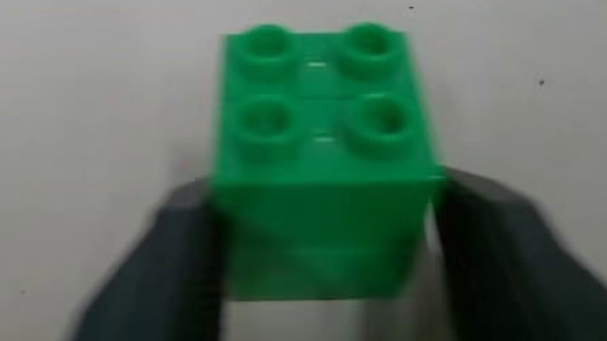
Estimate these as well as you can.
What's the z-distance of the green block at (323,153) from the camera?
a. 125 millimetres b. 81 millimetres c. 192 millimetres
b.
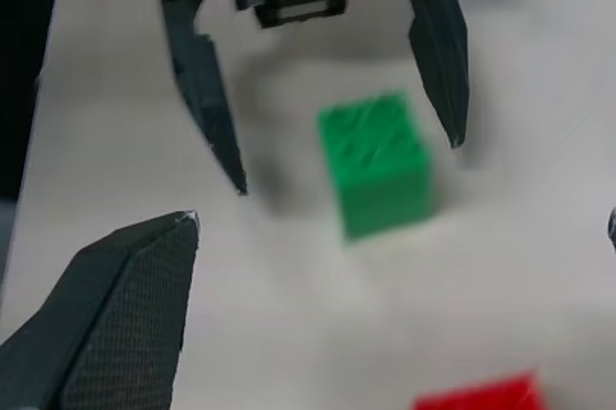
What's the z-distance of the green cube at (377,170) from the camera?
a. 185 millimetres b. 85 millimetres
a.
